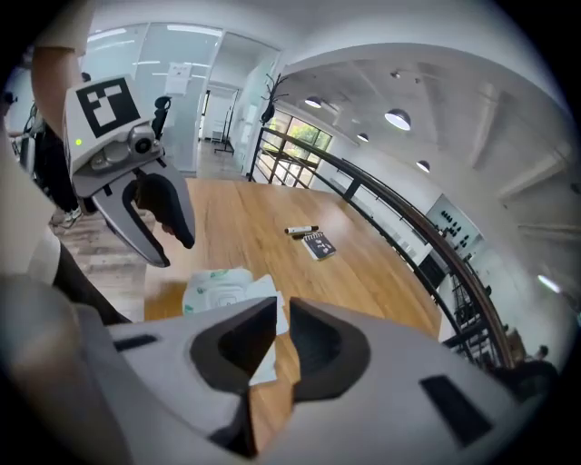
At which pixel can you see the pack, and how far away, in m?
[219,290], 0.204 m

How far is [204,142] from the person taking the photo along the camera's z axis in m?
3.499

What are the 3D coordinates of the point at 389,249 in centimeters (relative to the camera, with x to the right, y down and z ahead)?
(55.7, 9.5, 61.7)

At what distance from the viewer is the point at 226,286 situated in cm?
21.3

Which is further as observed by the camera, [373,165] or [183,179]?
[373,165]

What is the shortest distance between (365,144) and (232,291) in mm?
6794

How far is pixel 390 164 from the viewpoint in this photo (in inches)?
164.25

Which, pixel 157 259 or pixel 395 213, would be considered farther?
pixel 395 213

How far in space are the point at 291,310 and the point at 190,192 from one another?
496 millimetres

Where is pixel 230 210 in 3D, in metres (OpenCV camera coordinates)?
(-0.171, -0.067, 0.415)

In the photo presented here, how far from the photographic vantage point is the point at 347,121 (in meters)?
3.721

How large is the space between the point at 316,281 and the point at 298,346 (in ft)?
0.843

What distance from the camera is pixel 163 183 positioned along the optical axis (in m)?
0.121

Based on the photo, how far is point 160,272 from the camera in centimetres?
21.2

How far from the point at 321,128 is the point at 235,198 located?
5481 mm

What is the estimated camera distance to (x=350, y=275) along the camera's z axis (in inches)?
15.20

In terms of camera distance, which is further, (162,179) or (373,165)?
(373,165)

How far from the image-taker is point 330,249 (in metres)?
0.433
